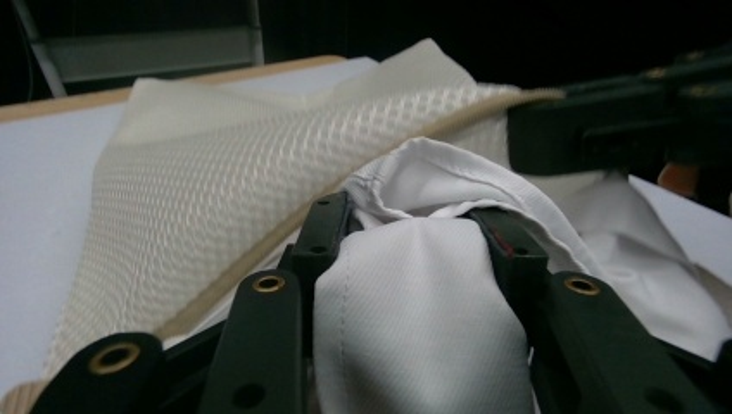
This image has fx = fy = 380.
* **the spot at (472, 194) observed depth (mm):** 97
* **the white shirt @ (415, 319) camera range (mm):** 70
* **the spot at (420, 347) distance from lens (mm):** 66
